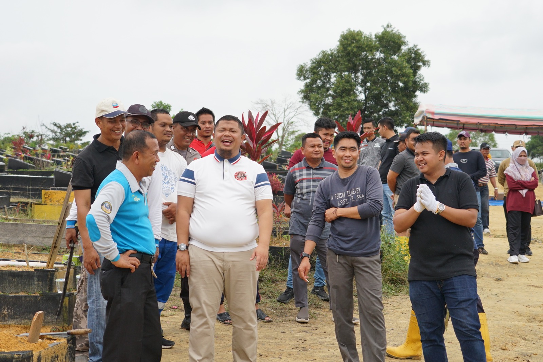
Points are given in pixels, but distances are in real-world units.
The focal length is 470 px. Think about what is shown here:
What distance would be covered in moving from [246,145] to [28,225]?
4.19 m

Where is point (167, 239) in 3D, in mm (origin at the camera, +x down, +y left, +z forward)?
(529, 938, 4184)

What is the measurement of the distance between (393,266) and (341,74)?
23.6 meters

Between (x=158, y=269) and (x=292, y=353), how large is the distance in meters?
1.46

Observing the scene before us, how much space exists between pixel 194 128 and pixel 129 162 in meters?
1.70

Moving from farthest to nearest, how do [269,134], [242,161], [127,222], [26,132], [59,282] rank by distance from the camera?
[26,132], [269,134], [59,282], [242,161], [127,222]

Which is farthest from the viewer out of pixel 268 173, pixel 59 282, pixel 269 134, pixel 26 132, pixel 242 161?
pixel 26 132

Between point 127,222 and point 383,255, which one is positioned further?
point 383,255

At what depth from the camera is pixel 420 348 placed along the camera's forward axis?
4316 mm

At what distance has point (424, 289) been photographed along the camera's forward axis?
333 centimetres

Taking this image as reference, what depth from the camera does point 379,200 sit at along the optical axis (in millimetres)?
3818

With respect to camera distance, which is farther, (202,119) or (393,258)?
(393,258)

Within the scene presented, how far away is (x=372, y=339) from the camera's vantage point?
366 cm

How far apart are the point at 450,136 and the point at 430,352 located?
60151 millimetres

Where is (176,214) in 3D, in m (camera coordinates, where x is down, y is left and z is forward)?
(0.26, 0.74, 3.62)

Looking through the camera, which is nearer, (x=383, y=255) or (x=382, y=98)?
(x=383, y=255)

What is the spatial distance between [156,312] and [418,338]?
8.10 ft

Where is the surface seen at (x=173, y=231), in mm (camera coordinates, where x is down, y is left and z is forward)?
(460, 891, 4223)

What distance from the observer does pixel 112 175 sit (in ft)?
10.1

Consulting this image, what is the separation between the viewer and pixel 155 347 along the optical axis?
3.17m

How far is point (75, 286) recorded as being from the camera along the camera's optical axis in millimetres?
5172

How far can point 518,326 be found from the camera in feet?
17.2

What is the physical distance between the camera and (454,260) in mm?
3227
